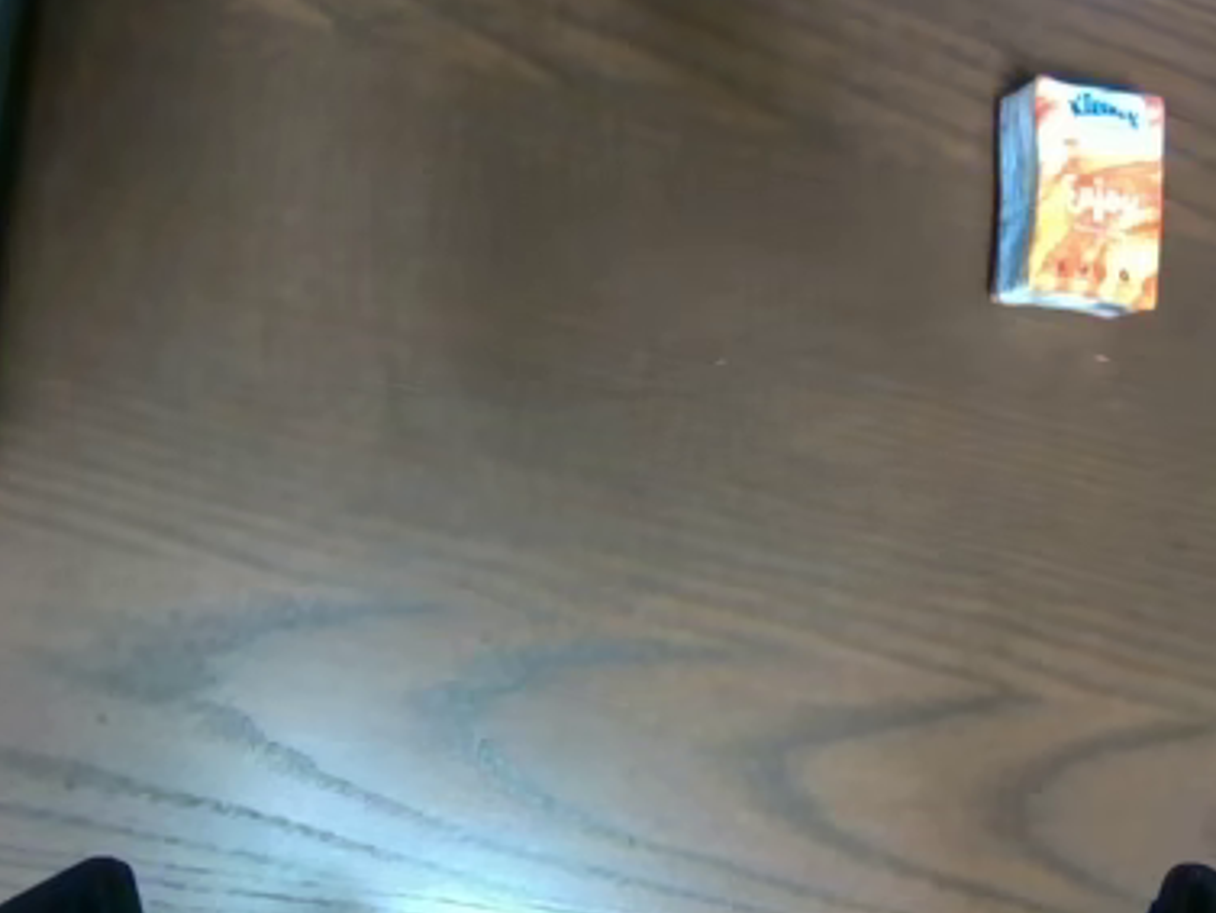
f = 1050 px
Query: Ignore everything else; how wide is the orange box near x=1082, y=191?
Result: Approximately 2.2 inches.
